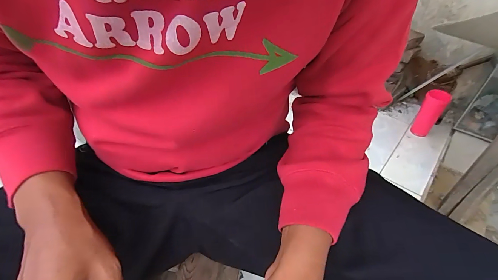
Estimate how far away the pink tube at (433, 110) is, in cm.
112.4
